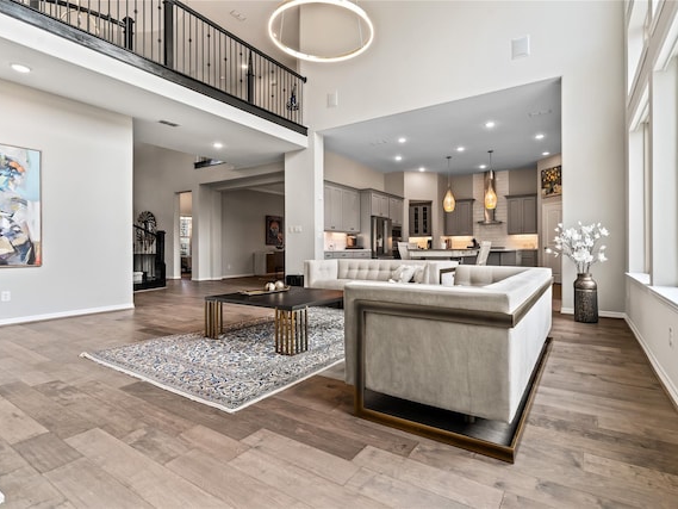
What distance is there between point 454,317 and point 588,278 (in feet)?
12.0

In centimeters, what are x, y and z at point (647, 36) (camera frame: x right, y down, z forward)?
(281, -199, 307)

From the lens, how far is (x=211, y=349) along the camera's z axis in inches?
127

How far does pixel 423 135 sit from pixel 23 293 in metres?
6.85

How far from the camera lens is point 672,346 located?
213cm

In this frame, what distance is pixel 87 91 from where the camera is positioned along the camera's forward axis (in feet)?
15.1

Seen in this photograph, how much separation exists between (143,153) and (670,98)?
1278 centimetres

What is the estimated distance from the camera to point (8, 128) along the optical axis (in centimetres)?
446

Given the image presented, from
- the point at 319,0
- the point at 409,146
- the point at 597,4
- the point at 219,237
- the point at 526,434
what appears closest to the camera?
the point at 526,434

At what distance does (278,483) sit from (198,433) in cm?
62

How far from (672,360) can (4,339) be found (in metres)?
5.77

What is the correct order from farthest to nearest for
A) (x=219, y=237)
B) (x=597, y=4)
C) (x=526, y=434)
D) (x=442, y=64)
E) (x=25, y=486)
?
(x=219, y=237) → (x=442, y=64) → (x=597, y=4) → (x=526, y=434) → (x=25, y=486)

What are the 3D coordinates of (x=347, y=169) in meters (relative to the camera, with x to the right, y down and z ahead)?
(0.23, -2.18, 9.03)

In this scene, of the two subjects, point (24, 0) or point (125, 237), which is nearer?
point (24, 0)

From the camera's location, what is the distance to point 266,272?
39.7 ft

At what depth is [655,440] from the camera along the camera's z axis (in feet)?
5.26

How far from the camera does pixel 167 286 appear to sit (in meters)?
8.82

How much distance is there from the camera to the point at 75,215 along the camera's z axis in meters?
5.05

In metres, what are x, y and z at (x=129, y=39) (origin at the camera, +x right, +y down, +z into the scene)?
(-3.10, -3.18, 5.35)

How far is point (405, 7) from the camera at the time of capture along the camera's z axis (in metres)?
5.86

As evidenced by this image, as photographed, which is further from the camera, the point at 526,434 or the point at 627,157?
the point at 627,157

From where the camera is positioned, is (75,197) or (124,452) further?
(75,197)

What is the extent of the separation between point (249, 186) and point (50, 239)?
5631 millimetres
